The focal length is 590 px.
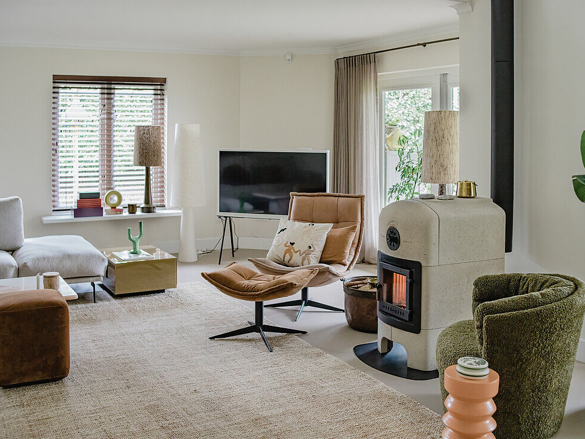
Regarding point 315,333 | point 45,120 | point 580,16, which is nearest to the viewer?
point 580,16

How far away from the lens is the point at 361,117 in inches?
256

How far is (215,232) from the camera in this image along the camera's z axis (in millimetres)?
7371

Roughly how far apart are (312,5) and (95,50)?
2.93 m

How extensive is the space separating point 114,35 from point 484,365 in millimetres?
5779

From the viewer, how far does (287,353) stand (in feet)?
12.2

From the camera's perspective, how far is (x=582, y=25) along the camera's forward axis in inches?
135

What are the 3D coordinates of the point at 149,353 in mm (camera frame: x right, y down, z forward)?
(-892, 839, 3702)

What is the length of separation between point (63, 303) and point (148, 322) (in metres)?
1.18

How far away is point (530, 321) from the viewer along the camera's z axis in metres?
2.35

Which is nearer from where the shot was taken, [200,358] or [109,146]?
[200,358]

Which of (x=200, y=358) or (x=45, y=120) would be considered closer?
(x=200, y=358)

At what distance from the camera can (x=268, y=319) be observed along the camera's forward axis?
447 cm

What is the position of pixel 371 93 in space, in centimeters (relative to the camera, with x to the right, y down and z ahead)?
(86, -137, 641)

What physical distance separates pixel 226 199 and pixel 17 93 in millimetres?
2468

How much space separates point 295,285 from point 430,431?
50.1 inches

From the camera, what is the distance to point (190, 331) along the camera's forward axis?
13.6ft

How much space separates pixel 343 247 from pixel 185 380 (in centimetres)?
169

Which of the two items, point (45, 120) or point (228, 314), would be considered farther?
point (45, 120)

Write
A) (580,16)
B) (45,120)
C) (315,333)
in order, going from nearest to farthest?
1. (580,16)
2. (315,333)
3. (45,120)

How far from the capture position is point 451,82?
5.83 metres

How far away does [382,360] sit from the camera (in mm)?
3580

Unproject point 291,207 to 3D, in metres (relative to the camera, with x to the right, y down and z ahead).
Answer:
(-0.01, -0.10, 5.02)
